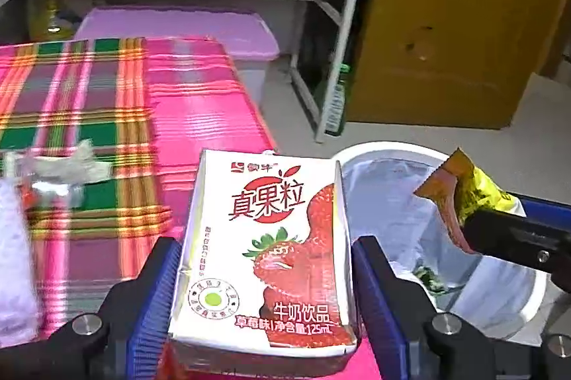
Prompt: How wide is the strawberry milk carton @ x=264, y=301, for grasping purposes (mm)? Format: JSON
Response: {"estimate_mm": 49}

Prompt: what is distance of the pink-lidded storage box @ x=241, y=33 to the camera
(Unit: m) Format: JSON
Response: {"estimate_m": 1.106}

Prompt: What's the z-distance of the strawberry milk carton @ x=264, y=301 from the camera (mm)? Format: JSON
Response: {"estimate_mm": 104}

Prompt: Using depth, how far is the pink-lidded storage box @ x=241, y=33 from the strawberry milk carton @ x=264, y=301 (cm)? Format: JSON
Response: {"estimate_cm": 106.0}

